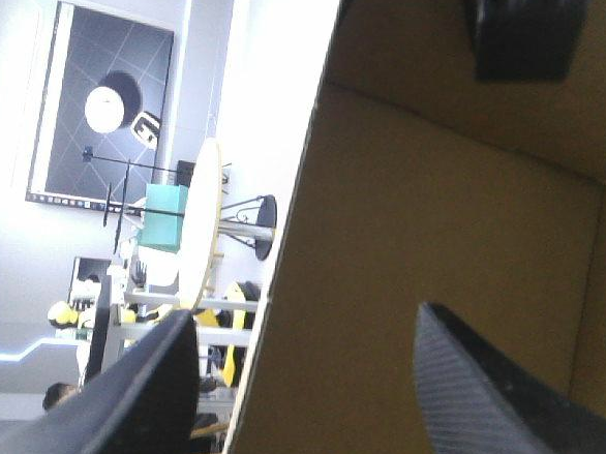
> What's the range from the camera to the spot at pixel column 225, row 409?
292.2 centimetres
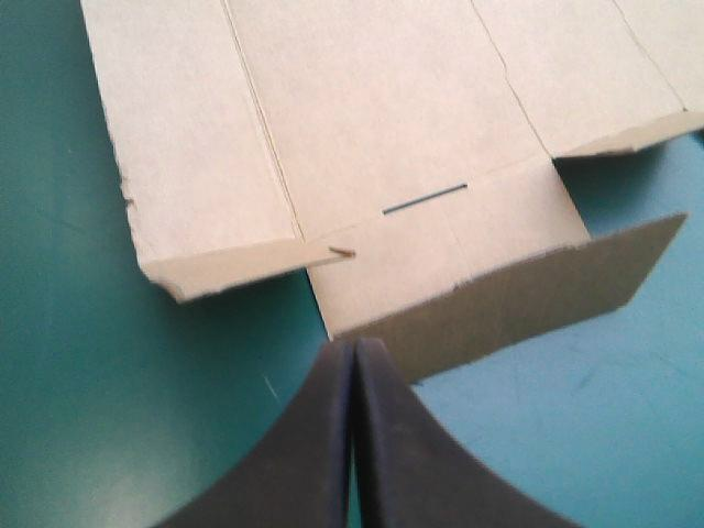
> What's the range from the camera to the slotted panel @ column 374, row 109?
37.3 centimetres
